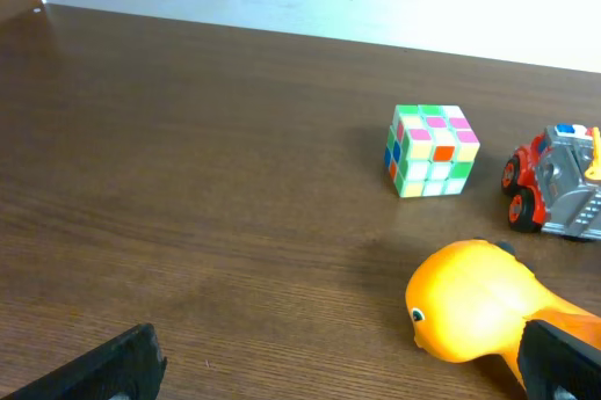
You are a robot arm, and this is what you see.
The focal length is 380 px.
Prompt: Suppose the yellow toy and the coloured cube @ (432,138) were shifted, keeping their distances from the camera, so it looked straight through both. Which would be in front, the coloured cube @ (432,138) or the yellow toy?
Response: the yellow toy

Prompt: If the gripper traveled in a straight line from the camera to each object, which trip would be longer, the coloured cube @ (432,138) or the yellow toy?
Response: the coloured cube

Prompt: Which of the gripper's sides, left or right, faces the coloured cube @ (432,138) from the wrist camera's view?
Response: right

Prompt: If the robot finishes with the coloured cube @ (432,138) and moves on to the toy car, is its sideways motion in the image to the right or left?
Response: right

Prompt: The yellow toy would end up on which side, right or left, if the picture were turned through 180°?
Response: left

